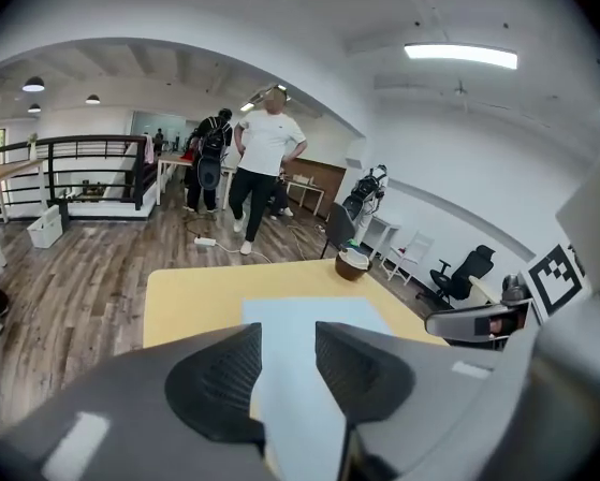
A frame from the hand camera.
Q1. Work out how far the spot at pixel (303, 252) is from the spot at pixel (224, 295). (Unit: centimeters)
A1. 200.7 cm

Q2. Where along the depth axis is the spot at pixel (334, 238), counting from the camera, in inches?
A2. 66.9 in

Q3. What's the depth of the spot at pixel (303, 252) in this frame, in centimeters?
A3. 226.2 cm

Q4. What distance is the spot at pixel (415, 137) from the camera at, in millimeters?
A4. 2432 mm

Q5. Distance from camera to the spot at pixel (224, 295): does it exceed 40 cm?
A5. no

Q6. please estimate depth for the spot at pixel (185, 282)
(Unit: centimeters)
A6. 24.9 cm

